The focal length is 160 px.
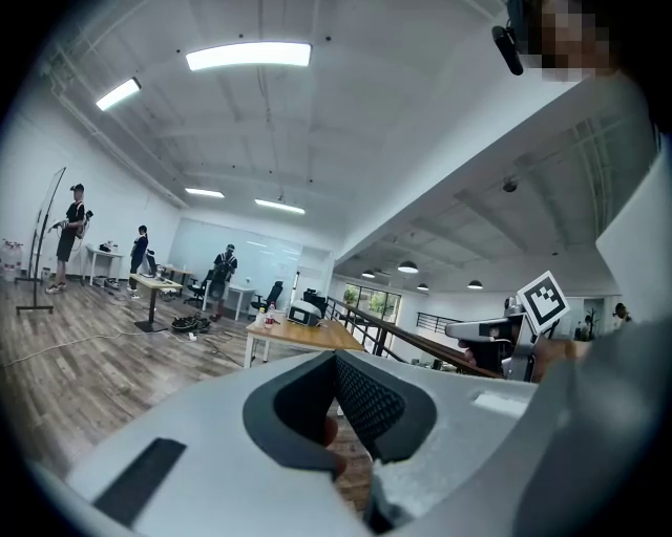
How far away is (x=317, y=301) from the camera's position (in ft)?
11.492

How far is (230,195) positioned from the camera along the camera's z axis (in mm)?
4407

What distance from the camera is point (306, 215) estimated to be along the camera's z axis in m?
4.813

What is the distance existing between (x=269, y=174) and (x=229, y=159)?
44.07 inches

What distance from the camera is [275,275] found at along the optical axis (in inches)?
175.44

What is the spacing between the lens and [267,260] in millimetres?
4472

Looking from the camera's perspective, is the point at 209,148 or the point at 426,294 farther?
the point at 426,294

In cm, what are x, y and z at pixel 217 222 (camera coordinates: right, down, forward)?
(-379.4, -151.4, 429.0)

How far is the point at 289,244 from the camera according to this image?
15.368 ft

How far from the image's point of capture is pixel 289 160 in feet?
10.250

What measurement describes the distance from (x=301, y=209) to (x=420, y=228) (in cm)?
330.5

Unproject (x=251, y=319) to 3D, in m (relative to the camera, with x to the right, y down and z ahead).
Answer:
(-2.185, 1.279, 3.709)

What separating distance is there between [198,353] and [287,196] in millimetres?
4357

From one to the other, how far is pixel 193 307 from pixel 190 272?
54.75 inches

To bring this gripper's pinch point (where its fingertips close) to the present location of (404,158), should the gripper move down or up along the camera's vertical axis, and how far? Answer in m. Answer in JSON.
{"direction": "up", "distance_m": 1.458}

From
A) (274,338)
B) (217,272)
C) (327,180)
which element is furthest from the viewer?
(327,180)

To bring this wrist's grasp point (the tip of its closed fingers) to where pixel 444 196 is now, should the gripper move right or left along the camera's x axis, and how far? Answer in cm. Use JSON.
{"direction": "right", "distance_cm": 93.3}

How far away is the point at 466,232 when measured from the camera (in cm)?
392.0

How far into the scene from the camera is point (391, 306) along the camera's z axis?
750.2 centimetres

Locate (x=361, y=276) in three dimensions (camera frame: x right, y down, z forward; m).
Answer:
(1.213, 0.310, 7.492)

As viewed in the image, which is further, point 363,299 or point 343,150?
point 363,299

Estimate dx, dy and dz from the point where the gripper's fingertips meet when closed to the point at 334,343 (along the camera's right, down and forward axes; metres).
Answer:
(-0.024, 0.582, 1.182)

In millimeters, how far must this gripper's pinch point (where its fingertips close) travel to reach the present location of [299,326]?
1615

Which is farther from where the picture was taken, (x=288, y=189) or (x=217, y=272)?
(x=288, y=189)

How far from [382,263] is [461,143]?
265.85 inches

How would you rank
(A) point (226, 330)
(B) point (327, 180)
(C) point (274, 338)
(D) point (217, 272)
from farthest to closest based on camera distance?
(B) point (327, 180) > (D) point (217, 272) > (A) point (226, 330) > (C) point (274, 338)

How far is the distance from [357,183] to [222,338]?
14.064ft
